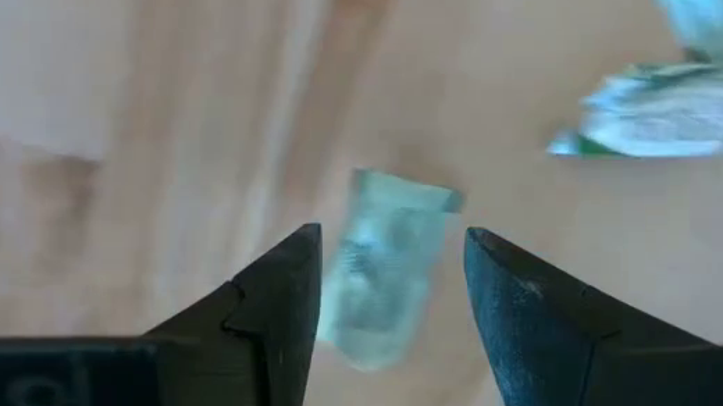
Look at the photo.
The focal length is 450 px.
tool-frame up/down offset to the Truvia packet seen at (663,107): 31 mm up
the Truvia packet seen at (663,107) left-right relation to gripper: right
